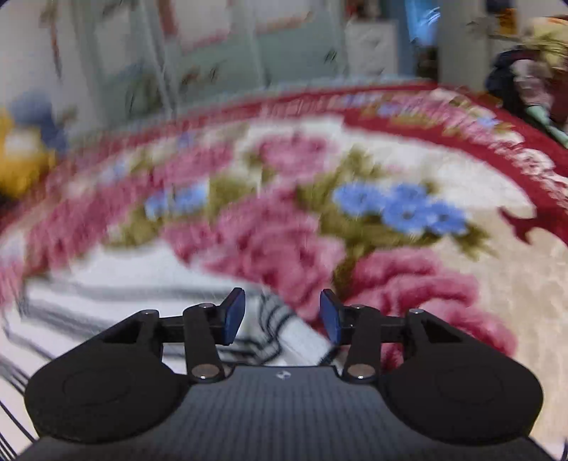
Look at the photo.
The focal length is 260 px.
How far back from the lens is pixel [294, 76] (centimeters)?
Maybe 170.0 centimeters.

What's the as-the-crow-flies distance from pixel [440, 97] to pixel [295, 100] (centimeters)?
My estimate is 42.6 centimeters.

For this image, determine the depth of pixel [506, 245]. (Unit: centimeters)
Around 17.9 centimeters.

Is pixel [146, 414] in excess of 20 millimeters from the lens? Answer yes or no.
Yes.

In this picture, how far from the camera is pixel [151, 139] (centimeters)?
70.9 centimeters.

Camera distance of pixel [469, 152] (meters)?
0.321 meters or so.

